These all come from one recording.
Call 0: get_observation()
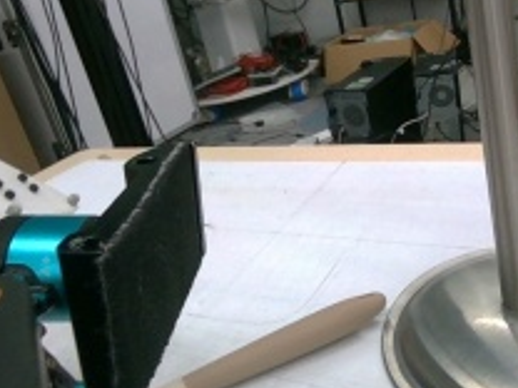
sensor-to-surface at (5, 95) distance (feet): 7
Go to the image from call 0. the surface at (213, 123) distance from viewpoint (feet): 10
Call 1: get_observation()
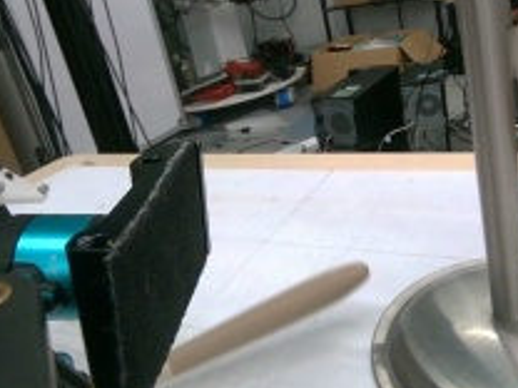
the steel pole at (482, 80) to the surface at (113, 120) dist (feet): 5
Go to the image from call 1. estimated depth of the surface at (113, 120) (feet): 5
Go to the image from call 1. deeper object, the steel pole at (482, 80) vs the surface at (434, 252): surface at (434, 252)
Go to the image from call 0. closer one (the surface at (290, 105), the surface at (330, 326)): surface at (330, 326)
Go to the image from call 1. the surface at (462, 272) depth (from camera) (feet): 1
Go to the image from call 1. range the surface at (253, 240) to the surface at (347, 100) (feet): 4
